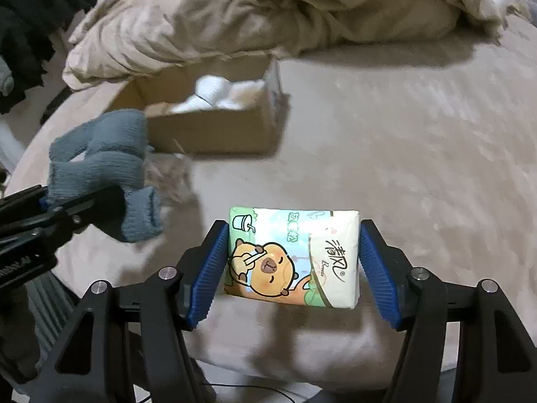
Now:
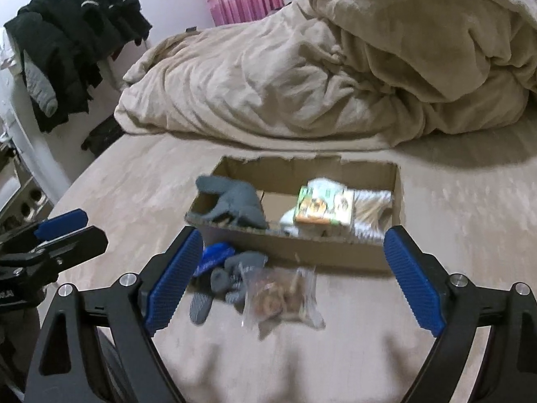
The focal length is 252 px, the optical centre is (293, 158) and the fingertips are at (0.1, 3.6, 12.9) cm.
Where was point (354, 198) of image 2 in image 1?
[232, 88]
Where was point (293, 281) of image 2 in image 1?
[169, 164]
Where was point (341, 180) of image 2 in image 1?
[223, 76]
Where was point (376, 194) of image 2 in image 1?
[254, 83]
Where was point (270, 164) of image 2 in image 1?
[169, 74]
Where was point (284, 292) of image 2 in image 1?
[159, 173]
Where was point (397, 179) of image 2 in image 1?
[270, 64]
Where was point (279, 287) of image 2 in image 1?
[155, 169]
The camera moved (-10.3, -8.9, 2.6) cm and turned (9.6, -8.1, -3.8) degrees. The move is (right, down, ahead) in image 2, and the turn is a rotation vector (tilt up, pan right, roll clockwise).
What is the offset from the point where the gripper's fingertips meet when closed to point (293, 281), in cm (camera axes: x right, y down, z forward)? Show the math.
Match in image 1: (169, 164)
Lens distortion: too large to triangulate
Estimated depth ~ 23.7 cm
Right of the camera ~ 0.0 cm
Down from the camera ~ 12.6 cm
From the fingertips = (right, down, depth) - fingertips = (0.0, 12.6, 23.7) - (0.1, 3.6, 12.9) = (-0.1, 9.0, 10.8) cm
Between the fingers? no
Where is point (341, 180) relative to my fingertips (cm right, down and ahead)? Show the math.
Match in image 1: (223, 76)
Lens distortion: small
With the camera's turn undone = (223, 76) rotated by (-9.6, 8.1, 3.8) degrees = (266, 119)
Disparity in x = 266 - 341 = -75 px
Pixels from centre = 266 - 293 = -27 px
Depth = (focal length * move right - pixels from centre * move ahead) / disparity = (252 * (-10.3) - (-27) * 2.6) / (-75) = (-2595.6 - (-70.2)) / (-75) = -2525.4 / (-75) = 33.7 cm
Right of the camera = (x - centre x) * depth / focal length = (341 - 293) * 33.7 / 252 = 6.4 cm
Down from the camera = (y - centre y) * depth / focal length = (180 - 158) * 33.7 / 252 = 2.9 cm
From the fingertips = (right, down, depth) - fingertips = (6.4, 2.9, 33.7) - (0.1, 3.6, 12.9) = (6.3, -0.7, 20.8) cm
Between the fingers? no
